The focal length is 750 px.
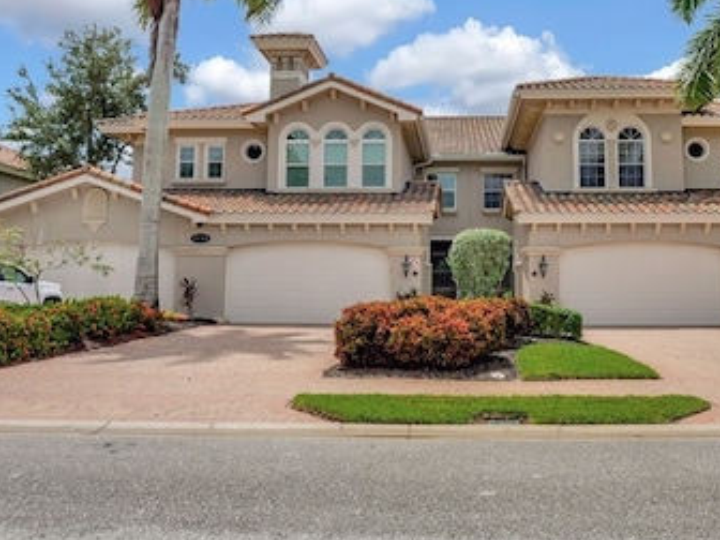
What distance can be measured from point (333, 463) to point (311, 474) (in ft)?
1.30

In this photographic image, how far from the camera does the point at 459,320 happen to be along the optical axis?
11.9 m

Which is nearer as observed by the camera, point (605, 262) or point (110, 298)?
point (110, 298)

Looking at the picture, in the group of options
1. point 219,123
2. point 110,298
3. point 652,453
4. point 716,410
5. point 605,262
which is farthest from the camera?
point 219,123

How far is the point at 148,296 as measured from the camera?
18750mm

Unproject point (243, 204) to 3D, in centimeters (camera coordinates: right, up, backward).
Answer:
(-344, 199, -2277)

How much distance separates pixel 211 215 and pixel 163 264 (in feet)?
6.89

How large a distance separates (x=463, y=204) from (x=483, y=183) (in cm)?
115

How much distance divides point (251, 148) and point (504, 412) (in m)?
18.3

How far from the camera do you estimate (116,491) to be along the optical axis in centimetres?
617

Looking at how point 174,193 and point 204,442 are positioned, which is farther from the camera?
point 174,193

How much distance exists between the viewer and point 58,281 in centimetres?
2320

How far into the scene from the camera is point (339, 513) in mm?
5512

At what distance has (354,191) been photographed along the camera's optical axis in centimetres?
2352

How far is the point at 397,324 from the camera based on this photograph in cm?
1193

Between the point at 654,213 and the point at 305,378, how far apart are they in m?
13.1

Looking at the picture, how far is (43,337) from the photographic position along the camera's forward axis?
14099 millimetres

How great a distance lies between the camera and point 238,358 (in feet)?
45.7

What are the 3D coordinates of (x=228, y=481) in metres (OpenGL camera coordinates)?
(-1.05, -1.71, -6.41)

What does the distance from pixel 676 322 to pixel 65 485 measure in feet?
59.8

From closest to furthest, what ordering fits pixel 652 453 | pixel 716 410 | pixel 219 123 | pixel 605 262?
pixel 652 453, pixel 716 410, pixel 605 262, pixel 219 123

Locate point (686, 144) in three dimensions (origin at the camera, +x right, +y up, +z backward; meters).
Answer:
(10.75, 4.11, -23.47)

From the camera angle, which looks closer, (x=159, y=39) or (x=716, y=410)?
(x=716, y=410)
